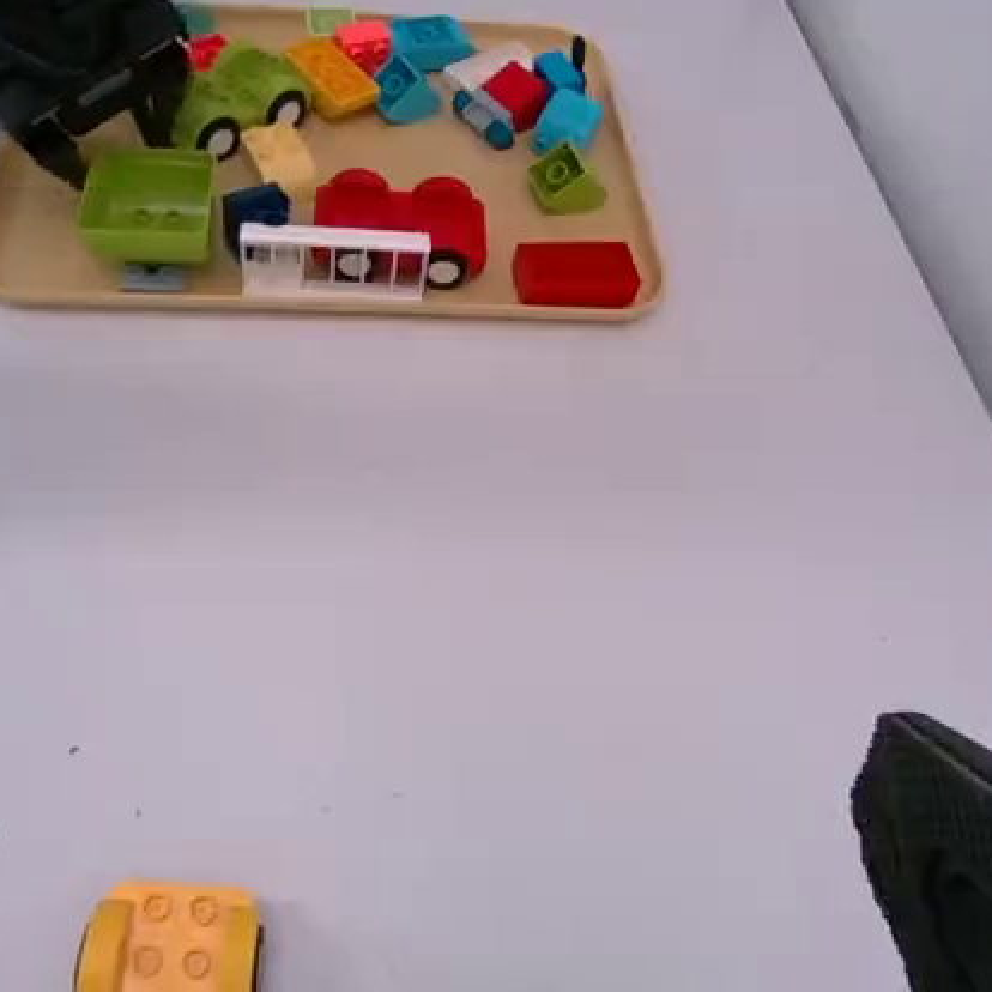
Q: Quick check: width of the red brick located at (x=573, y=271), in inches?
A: 1.4 inches
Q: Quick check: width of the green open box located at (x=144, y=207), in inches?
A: 2.6 inches
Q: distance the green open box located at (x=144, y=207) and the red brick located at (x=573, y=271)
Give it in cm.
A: 23.2 centimetres
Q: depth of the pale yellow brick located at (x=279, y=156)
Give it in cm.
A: 53.8 centimetres
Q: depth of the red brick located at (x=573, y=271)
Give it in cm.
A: 51.1 centimetres
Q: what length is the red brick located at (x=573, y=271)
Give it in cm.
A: 6.8 centimetres
